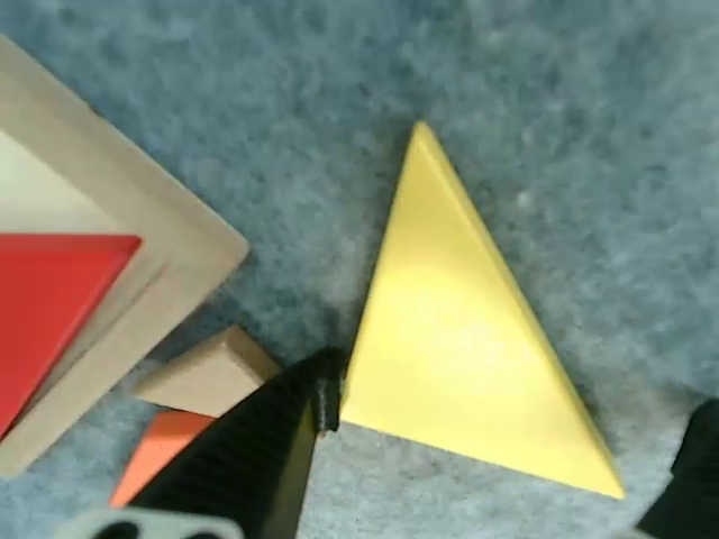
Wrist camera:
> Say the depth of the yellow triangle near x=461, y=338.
The depth is 9.9 cm.
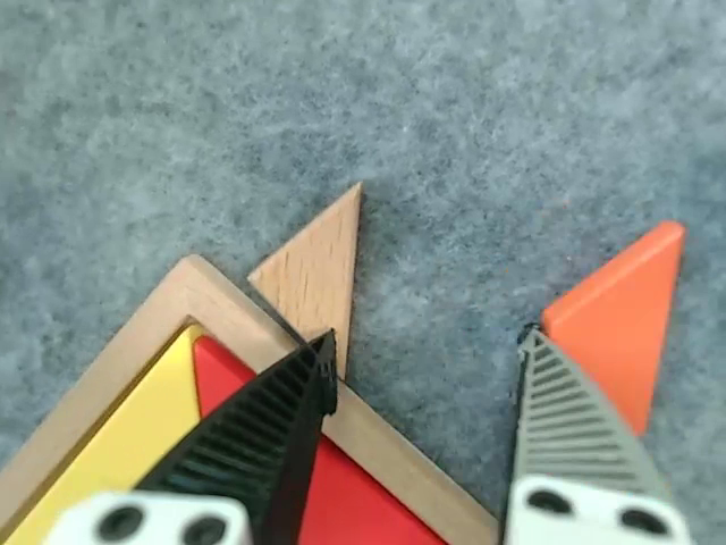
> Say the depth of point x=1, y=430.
The depth is 14.2 cm.
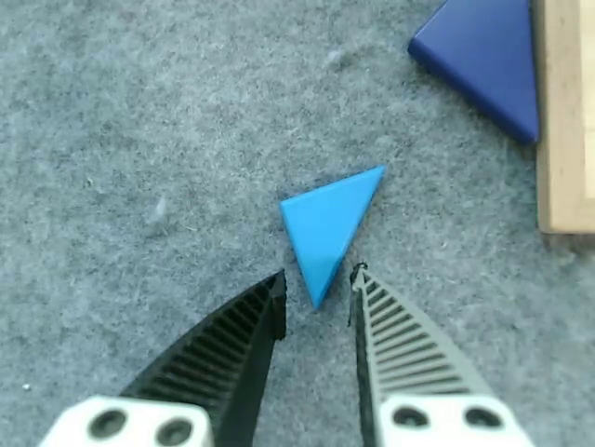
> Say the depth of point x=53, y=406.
The depth is 14.4 cm.
